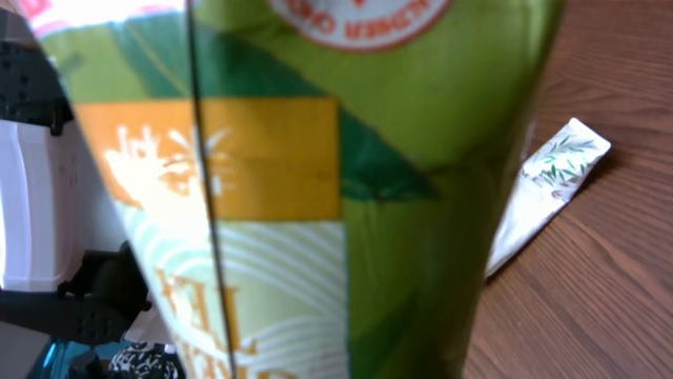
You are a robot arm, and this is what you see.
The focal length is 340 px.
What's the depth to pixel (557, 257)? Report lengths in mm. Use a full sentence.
Pixel (557, 257) is at a depth of 338 mm.

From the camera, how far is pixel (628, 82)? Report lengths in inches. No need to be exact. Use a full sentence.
Pixel (628, 82) lies at roughly 13 in from the camera.

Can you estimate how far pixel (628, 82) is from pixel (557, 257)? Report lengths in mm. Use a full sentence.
A string stretched from pixel (557, 257) to pixel (628, 82) would measure 185 mm.

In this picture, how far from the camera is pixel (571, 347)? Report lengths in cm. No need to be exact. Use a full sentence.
The camera sees pixel (571, 347) at a depth of 30 cm.

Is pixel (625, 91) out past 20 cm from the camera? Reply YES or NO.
YES.

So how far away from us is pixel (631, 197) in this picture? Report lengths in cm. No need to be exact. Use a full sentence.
The z-distance from the camera to pixel (631, 197) is 30 cm.

